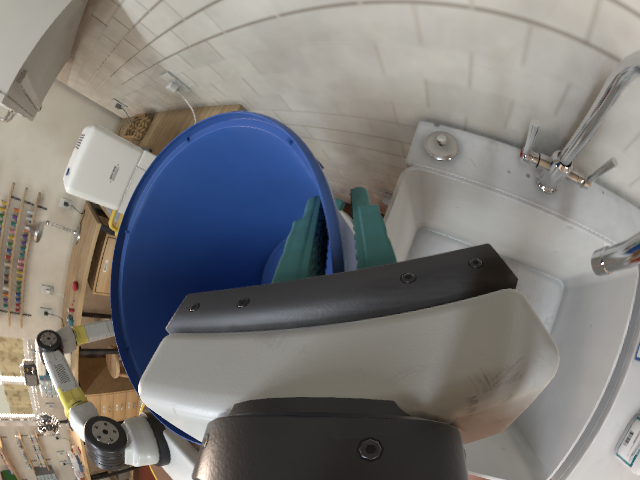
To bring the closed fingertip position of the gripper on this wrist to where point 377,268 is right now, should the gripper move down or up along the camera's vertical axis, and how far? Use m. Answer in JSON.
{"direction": "down", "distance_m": 0.033}

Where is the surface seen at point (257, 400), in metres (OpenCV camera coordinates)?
(-0.012, 0.031, 0.041)

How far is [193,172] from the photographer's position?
258 millimetres

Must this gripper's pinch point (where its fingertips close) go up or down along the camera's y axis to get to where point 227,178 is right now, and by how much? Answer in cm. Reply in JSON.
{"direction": "up", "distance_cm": 4.9}

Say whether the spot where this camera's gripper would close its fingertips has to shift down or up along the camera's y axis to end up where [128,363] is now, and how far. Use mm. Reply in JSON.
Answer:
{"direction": "down", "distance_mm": 155}

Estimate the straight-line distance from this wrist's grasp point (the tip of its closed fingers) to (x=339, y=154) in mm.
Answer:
687

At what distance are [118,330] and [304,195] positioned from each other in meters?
0.28

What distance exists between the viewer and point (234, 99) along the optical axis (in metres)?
0.68

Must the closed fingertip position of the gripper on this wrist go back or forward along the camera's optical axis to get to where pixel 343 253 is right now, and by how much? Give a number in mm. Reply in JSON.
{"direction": "back", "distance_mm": 62}

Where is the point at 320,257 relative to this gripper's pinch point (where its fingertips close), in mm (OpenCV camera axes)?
(-14, 33, -52)

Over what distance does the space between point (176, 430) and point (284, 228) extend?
33.0 centimetres

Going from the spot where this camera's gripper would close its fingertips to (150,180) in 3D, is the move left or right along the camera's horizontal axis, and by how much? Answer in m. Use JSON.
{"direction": "left", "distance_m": 0.208}

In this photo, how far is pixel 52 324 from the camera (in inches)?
46.90

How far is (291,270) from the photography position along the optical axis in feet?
0.34

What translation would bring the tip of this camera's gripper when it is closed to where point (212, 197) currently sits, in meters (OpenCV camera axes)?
(-0.151, -0.030, 0.117)

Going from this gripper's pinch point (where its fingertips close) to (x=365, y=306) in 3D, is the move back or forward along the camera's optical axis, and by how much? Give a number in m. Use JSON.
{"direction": "back", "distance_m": 0.121}

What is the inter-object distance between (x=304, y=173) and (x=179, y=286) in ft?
0.76

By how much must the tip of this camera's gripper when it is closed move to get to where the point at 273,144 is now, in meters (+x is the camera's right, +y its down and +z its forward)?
(-0.052, -0.054, 0.012)

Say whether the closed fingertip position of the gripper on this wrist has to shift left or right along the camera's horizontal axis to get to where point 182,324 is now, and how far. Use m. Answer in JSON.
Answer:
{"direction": "left", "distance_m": 0.060}

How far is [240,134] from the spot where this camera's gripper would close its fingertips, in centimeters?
11.2
